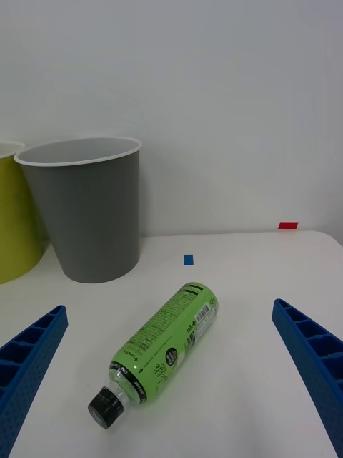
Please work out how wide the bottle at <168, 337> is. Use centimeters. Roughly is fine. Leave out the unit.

6

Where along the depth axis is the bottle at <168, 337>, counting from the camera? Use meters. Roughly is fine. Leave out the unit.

0.33

